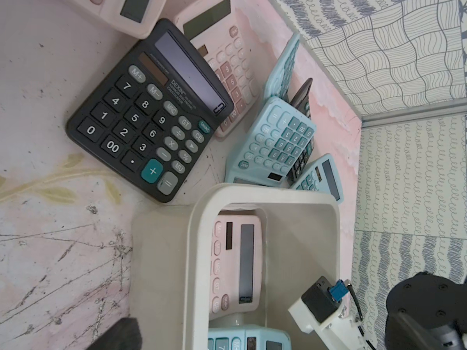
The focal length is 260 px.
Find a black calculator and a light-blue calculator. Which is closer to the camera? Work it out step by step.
Black calculator: at (144, 123), depth ≈ 26.7 cm
Light-blue calculator: at (261, 160), depth ≈ 38.4 cm
Comparison: 26.7 < 38.4
Closer to the camera: black calculator
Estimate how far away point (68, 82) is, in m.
0.233
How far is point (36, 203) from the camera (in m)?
0.215
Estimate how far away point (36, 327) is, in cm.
21.3
